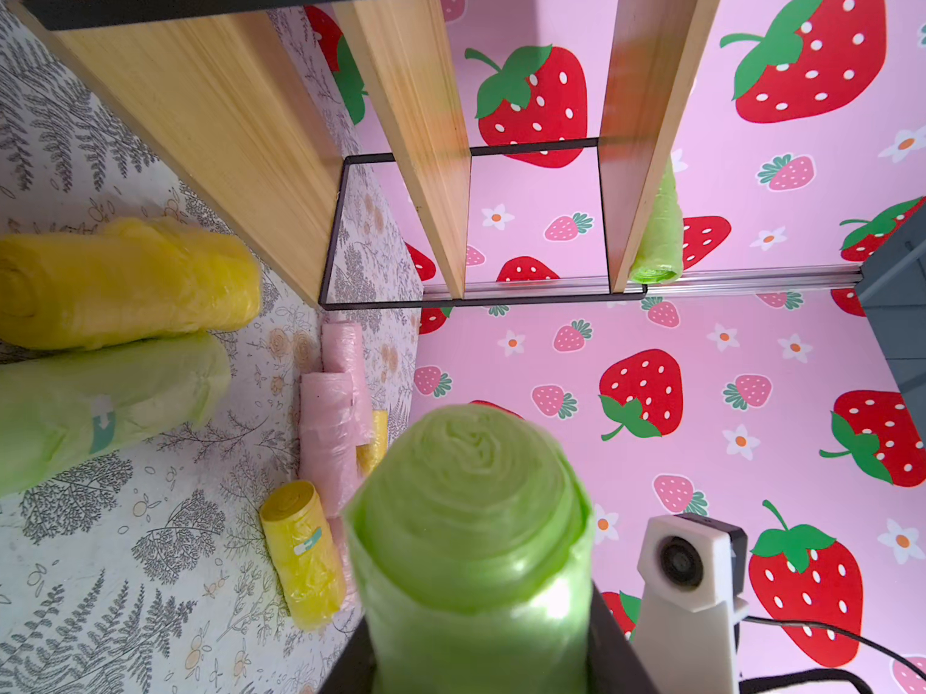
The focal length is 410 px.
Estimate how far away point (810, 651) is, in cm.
61.4
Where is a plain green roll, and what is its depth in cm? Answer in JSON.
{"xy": [25, 419], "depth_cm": 17.2}
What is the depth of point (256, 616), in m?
0.356
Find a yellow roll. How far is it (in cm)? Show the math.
Position in the image: (304, 556)
Edges: (280, 487), (327, 621)
Size in the image = √((327 − 280)² + (621 − 487)²) = 142 px
Physical size ≈ 13.1 cm
Depth = focal length × physical size / size in the image = 410 × 13.1 / 142 = 37.8 cm
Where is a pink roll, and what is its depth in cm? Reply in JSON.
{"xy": [341, 333], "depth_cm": 46.1}
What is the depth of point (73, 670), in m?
0.219
